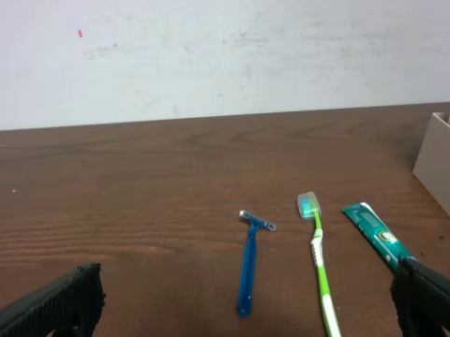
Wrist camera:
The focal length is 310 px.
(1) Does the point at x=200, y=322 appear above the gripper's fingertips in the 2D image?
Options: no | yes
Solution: no
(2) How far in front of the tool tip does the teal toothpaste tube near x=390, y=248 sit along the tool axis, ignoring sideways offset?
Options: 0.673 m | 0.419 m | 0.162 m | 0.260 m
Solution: 0.162 m
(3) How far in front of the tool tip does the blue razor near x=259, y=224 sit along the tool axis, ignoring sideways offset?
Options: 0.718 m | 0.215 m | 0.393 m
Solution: 0.215 m
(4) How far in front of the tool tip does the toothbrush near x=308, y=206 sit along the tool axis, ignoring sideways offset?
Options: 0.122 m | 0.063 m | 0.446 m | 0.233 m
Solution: 0.233 m
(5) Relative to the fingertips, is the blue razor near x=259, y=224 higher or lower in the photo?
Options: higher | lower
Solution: higher
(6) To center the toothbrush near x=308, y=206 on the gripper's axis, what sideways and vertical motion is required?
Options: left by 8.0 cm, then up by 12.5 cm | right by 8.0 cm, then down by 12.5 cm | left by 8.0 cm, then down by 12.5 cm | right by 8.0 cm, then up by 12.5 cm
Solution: right by 8.0 cm, then down by 12.5 cm
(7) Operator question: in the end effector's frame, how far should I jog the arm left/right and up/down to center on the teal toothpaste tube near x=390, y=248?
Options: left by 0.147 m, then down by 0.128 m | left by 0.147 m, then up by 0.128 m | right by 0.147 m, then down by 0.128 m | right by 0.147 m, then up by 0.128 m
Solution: right by 0.147 m, then down by 0.128 m
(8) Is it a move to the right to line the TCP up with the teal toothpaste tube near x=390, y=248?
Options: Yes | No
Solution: Yes
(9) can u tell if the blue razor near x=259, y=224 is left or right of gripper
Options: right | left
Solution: right
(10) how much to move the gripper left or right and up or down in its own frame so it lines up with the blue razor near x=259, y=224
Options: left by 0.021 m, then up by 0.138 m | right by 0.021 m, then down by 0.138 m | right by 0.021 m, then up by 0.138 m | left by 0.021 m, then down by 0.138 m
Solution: right by 0.021 m, then down by 0.138 m
